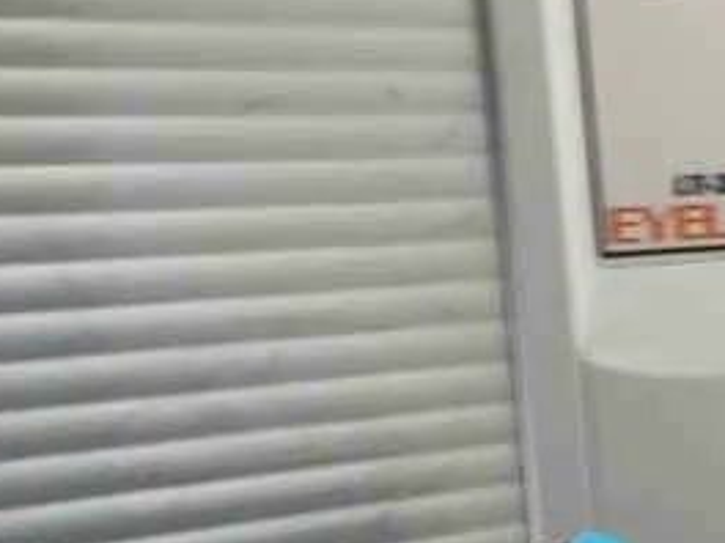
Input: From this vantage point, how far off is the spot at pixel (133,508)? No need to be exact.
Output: About 18 cm
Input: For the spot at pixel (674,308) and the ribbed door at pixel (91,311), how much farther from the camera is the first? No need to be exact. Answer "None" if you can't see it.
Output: About 3 cm
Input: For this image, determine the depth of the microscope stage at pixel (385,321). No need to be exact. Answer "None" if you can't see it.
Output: None
